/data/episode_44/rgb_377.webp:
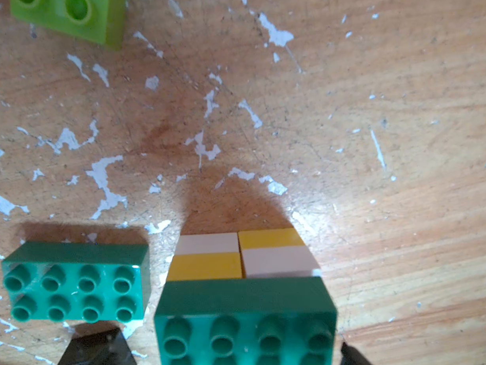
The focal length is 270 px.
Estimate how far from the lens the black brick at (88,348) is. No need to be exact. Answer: 15cm
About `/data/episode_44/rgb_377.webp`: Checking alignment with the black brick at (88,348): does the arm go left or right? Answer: Left
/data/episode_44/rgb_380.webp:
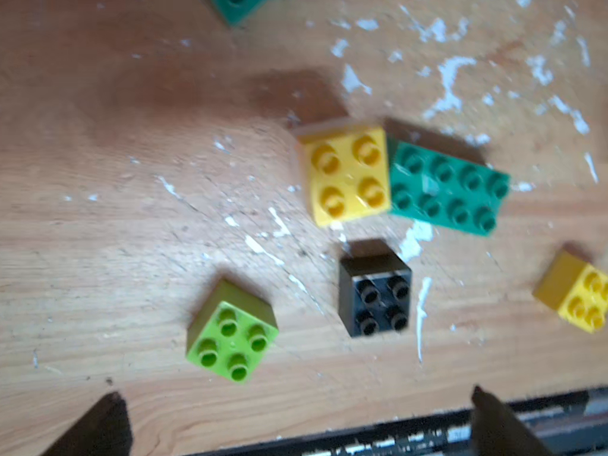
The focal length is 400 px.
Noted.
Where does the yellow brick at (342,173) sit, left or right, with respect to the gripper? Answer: Right
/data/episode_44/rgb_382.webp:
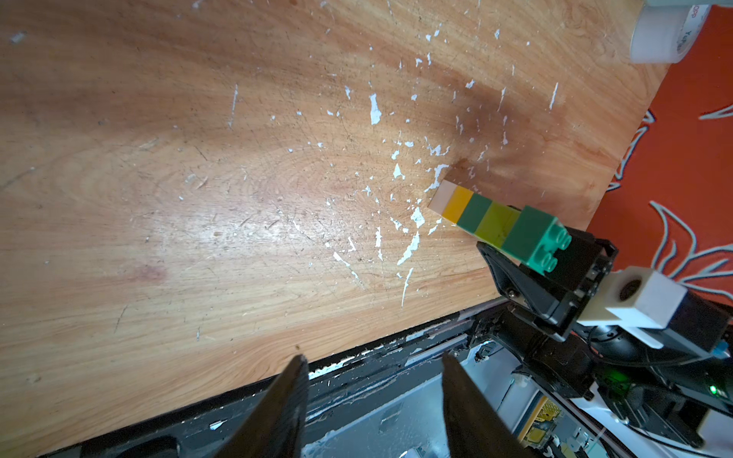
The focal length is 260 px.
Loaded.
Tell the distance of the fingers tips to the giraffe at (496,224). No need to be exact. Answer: 16cm
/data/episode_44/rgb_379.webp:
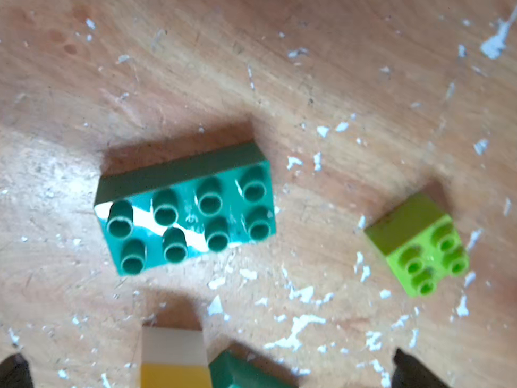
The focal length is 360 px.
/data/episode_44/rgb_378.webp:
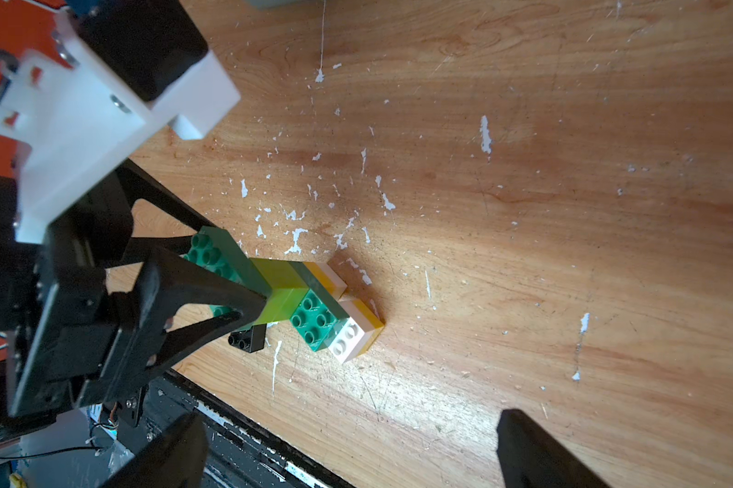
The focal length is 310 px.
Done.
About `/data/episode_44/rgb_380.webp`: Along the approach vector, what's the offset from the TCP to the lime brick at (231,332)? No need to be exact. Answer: 7cm
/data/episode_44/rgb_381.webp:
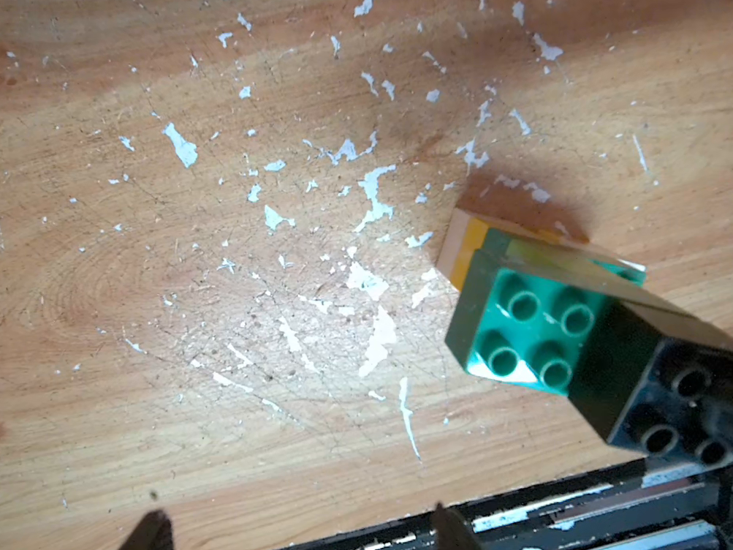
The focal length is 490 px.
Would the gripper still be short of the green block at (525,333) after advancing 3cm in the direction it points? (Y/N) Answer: Y
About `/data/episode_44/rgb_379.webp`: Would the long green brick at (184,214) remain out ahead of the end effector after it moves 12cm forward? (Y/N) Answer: N
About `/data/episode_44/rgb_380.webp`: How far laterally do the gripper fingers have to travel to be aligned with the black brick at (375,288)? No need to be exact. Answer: 4cm right
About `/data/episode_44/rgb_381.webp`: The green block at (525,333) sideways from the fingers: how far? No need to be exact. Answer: 7cm right
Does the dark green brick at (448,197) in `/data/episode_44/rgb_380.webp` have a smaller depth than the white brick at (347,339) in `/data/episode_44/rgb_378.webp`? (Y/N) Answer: Y
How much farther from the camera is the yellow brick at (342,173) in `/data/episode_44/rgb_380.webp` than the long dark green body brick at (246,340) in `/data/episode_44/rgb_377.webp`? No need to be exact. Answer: 6cm
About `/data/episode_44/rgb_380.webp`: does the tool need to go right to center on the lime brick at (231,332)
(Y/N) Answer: N
